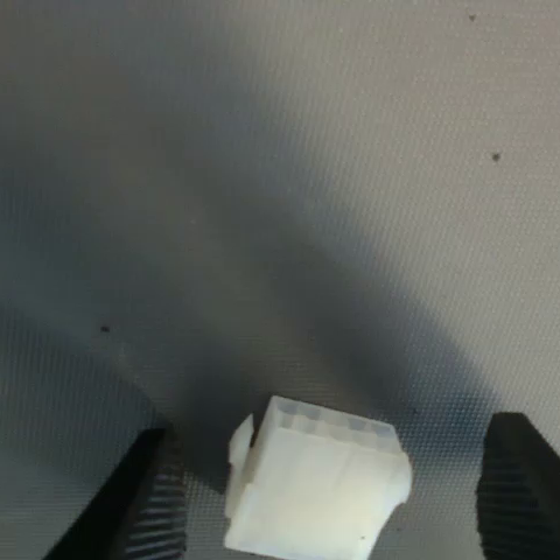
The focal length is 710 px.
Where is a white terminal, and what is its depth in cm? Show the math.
Location: (323, 477)
Endpoints: (231, 468), (404, 501)
Apparent size = sqrt((404 - 231)^2 + (501 - 468)^2) = 176 px
Physical size: about 2.9 cm
Depth = focal length * physical size / apparent size = 710 * 2.9 / 176 = 11.7 cm
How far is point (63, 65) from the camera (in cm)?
9.5
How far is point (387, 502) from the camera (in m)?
0.115
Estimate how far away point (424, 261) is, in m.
0.110
